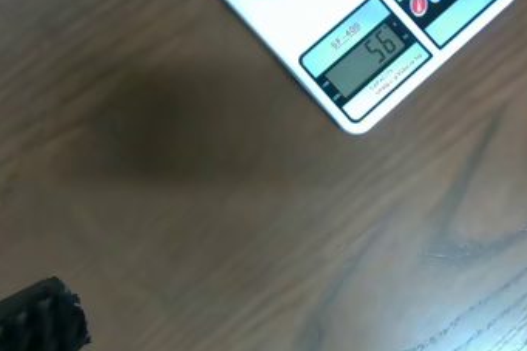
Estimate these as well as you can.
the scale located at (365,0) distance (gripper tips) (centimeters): 25.7
